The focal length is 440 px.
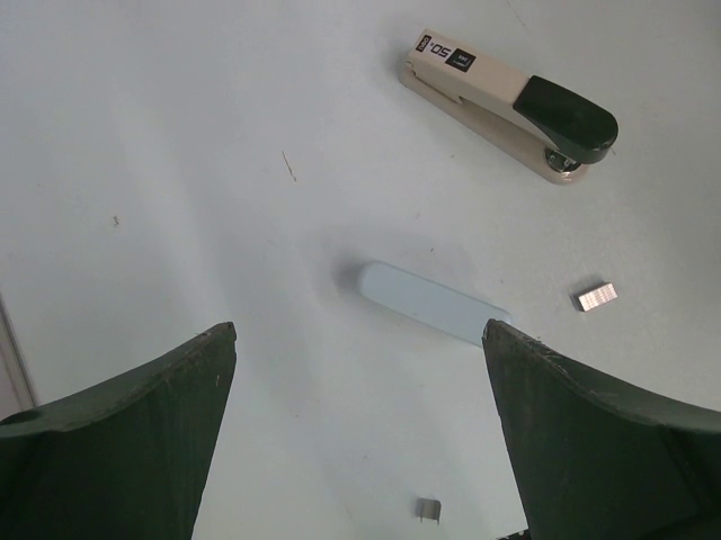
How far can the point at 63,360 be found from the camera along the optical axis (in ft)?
1.075

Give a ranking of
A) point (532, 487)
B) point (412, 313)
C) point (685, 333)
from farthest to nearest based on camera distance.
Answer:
point (685, 333)
point (412, 313)
point (532, 487)

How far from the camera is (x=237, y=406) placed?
1.063ft

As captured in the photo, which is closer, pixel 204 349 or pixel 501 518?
pixel 204 349

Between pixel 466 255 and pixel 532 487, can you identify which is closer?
pixel 532 487

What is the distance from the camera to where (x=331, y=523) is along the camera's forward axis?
32.1 centimetres

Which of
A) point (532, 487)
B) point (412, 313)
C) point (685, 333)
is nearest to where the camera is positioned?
point (532, 487)

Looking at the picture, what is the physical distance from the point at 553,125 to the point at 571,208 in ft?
0.254

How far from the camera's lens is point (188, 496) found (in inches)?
4.25

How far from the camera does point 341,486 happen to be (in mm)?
321

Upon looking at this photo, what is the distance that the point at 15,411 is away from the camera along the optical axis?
0.327m

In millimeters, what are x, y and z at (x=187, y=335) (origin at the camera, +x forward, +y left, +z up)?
(326, 131, -46)

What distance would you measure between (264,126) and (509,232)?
19.8 cm

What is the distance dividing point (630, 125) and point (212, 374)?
338 millimetres

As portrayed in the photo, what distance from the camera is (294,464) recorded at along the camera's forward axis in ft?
1.058

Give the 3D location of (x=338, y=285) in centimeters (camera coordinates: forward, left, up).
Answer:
(32.4, 1.9, -0.8)

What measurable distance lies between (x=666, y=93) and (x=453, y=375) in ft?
0.851

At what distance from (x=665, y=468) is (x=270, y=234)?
292 millimetres

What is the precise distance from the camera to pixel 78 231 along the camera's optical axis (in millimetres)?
330

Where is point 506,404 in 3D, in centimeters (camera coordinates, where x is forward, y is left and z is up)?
(12.8, -4.1, -3.8)

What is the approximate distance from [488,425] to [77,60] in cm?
41.4

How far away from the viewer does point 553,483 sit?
9.7 cm
